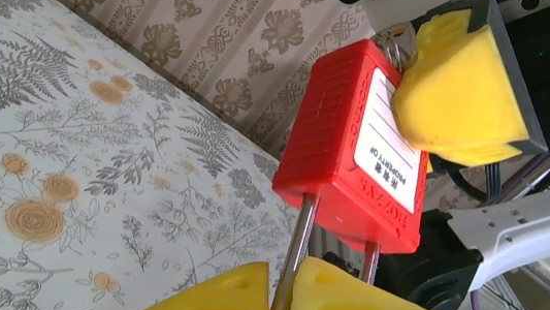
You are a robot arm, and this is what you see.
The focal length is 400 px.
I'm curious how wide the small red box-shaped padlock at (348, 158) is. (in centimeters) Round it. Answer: 4 cm.
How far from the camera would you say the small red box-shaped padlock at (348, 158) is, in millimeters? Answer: 89 mm.
